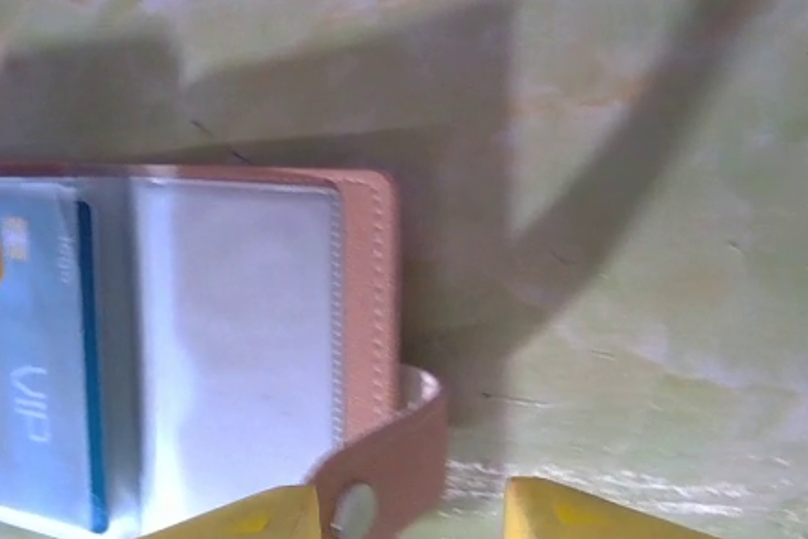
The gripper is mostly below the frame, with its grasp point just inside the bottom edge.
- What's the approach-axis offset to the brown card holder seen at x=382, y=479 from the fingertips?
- The brown card holder seen at x=382, y=479: 2.5 cm.
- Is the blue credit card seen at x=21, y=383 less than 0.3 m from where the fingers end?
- yes
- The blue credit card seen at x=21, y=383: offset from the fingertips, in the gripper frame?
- Move the gripper 10.1 cm left, 4.2 cm down and 8.5 cm forward.
